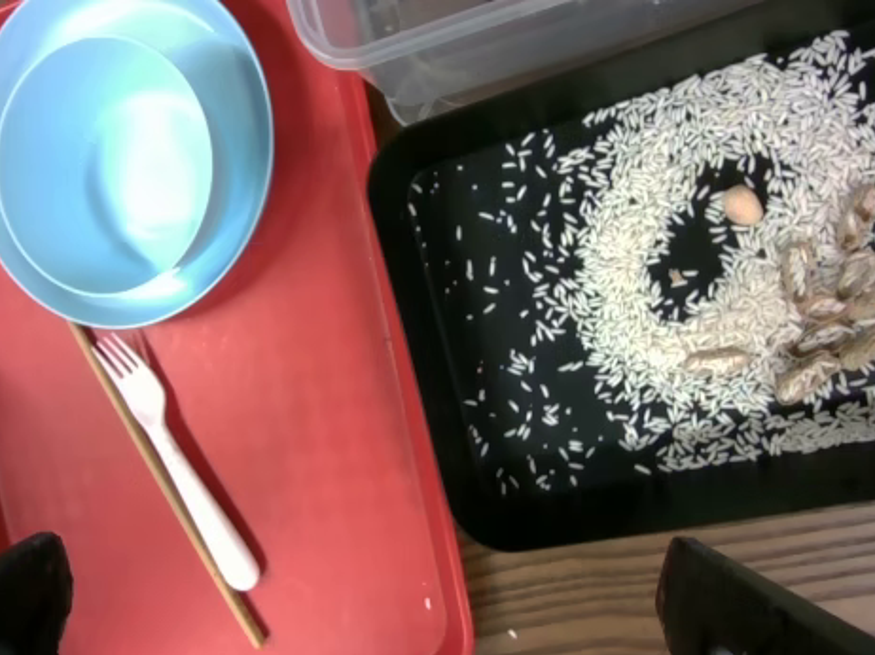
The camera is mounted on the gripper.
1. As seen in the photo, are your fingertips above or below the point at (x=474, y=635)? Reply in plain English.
In the photo, the fingertips are above the point at (x=474, y=635).
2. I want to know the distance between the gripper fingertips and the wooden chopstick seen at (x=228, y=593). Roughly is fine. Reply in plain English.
The distance separating the wooden chopstick seen at (x=228, y=593) from the fingertips is 28 centimeters.
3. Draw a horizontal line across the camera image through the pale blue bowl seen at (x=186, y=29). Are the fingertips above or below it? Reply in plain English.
In the camera image, the fingertips are below the pale blue bowl seen at (x=186, y=29).
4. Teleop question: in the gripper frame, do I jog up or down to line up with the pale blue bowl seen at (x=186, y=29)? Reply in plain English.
To aim directly at the pale blue bowl seen at (x=186, y=29), the end effector must shift, in its own frame, up.
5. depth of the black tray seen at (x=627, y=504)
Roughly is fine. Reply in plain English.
The black tray seen at (x=627, y=504) sits 27 centimeters from the camera.
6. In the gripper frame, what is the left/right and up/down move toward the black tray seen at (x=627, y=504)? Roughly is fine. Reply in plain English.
To line the gripper up with the black tray seen at (x=627, y=504) in its own frame, it should move 12 centimeters right and 11 centimeters down.
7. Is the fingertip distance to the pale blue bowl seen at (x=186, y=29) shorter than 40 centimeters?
Yes
